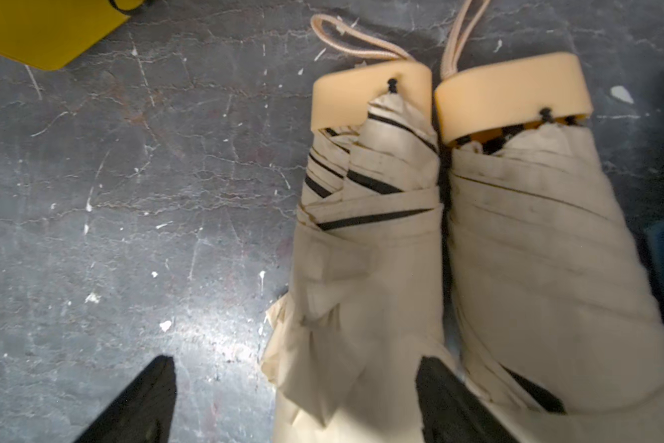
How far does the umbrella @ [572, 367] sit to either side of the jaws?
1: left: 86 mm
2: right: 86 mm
2: right: 86 mm
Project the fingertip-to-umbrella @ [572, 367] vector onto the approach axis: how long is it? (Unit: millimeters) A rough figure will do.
9 mm
